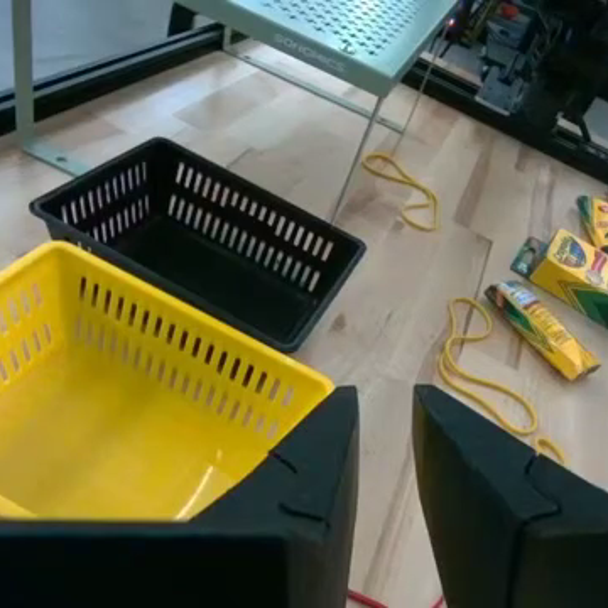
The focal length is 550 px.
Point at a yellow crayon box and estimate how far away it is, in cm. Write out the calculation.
Pixel: (527, 314)
Edges: (498, 284), (585, 374)
Size in pixels = sqrt((585 - 498)^2 + (374 - 284)^2) = 125 px
True size: about 9.1 cm
Distance = focal length * true size / size in pixels = 550 * 9.1 / 125 = 40.0 cm
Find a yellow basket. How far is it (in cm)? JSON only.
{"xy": [70, 402], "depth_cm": 25.9}
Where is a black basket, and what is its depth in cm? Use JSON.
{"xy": [159, 211], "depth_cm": 36.2}
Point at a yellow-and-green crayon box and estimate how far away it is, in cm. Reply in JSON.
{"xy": [564, 267], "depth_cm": 46.1}
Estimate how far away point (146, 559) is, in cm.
3.5
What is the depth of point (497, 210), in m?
0.555
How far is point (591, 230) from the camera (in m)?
0.572
